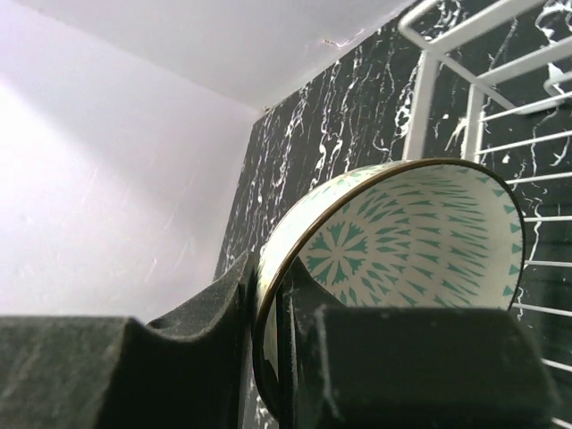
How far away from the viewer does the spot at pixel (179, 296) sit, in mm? I'd say 861 millimeters.
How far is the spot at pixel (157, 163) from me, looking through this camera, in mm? The spot at pixel (157, 163) sits about 834 millimeters away.
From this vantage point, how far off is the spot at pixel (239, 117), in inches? The spot at pixel (239, 117) sits about 36.2 inches away.
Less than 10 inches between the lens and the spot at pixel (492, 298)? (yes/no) yes
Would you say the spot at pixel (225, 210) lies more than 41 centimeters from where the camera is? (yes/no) yes
